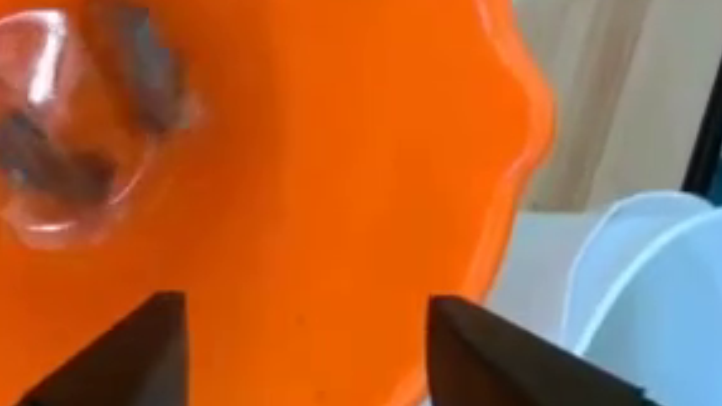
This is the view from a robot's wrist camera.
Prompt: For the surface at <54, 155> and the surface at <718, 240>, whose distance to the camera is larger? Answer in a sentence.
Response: When the surface at <54, 155> and the surface at <718, 240> are compared by camera distance, the farther is the surface at <718, 240>.

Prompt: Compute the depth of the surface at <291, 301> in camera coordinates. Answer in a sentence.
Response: The z-distance from the camera to the surface at <291, 301> is 228 mm.

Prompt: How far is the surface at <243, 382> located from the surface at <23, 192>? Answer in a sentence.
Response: The vector from the surface at <243, 382> to the surface at <23, 192> has a length of 108 mm.

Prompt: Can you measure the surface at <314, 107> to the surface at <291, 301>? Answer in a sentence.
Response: The estimated distance from the surface at <291, 301> to the surface at <314, 107> is 60 mm.

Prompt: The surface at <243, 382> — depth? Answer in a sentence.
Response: The camera is separated from the surface at <243, 382> by 206 mm.

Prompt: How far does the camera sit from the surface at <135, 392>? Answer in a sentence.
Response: The picture puts the surface at <135, 392> at a depth of 73 mm.

